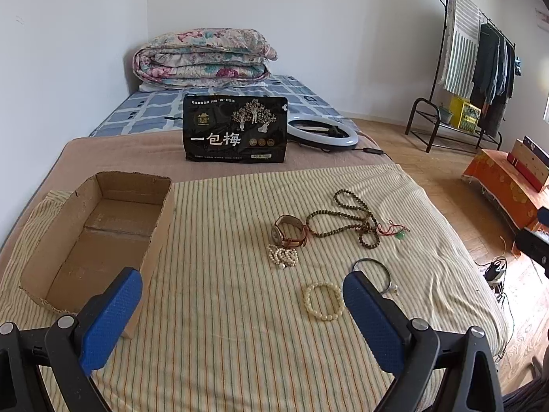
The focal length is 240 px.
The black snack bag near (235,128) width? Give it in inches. 5.9 inches
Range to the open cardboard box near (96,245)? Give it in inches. 13.5 inches
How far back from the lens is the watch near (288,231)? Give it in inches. 15.6 inches
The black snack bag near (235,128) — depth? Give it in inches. 20.9 inches
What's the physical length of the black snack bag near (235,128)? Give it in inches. 9.3 inches
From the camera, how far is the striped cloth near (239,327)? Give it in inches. 10.6 inches
